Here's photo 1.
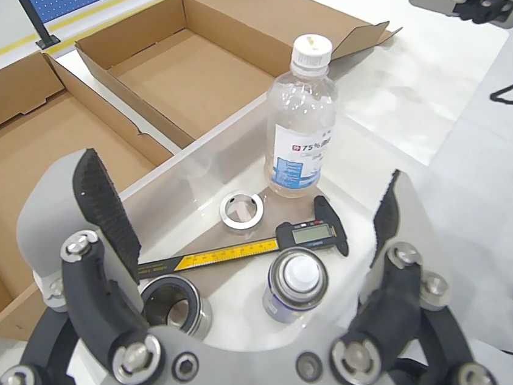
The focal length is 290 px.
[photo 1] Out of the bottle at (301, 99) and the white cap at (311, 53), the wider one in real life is the bottle.
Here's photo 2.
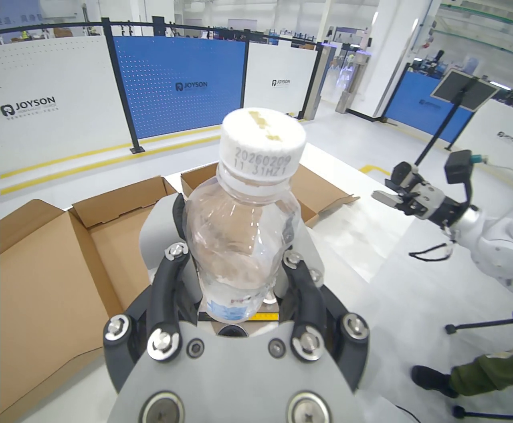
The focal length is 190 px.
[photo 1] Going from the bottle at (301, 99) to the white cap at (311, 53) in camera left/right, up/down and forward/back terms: 0.5 cm right, 3.0 cm up and 2.5 cm back.
